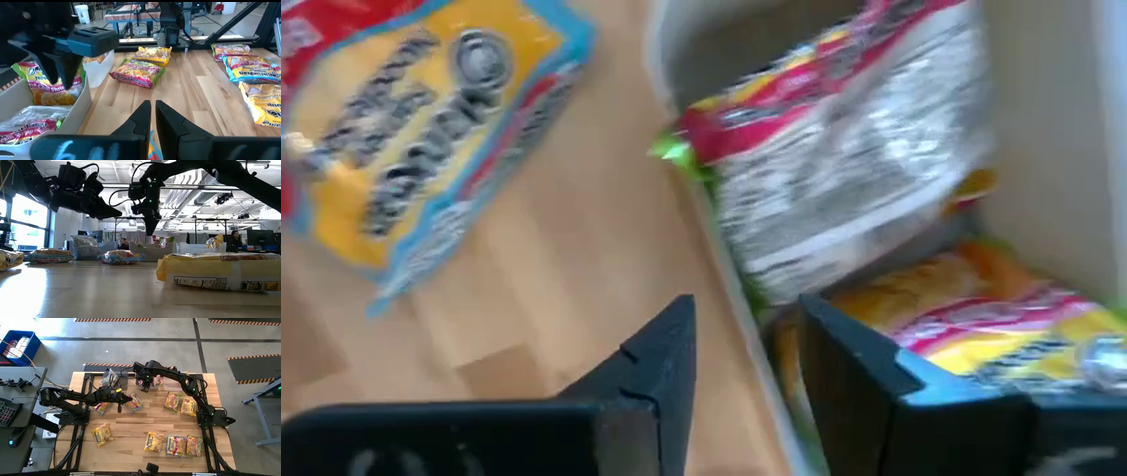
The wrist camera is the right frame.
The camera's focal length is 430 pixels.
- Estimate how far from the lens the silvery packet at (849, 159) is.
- 15.2 centimeters
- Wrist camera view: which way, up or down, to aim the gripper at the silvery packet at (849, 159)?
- Up
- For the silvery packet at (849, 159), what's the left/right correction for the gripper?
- Right by 3.8 centimeters
